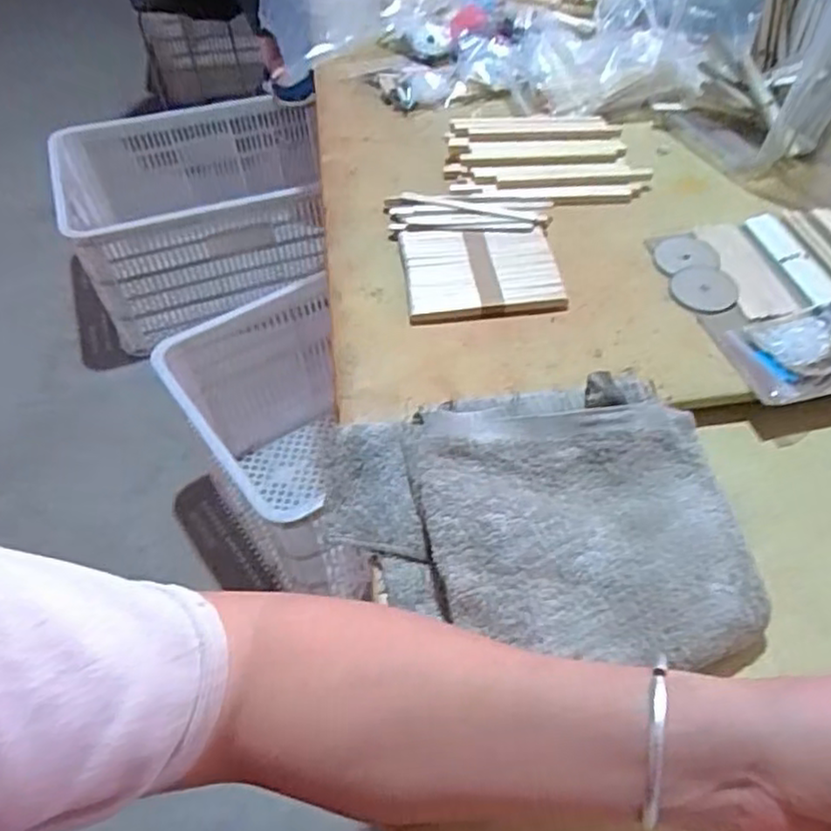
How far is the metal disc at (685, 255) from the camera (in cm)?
59.6
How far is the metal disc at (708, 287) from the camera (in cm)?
56.1
